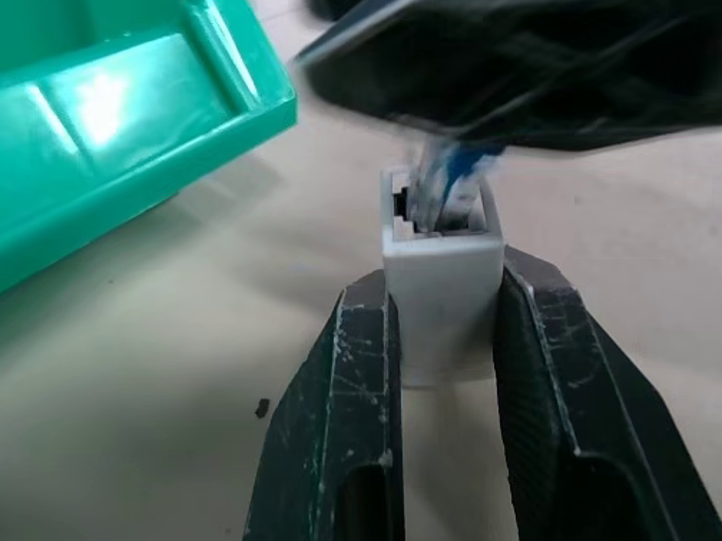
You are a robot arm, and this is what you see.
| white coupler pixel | column 443, row 262 |
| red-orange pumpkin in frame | N |
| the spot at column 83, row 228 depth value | 10.0 centimeters |
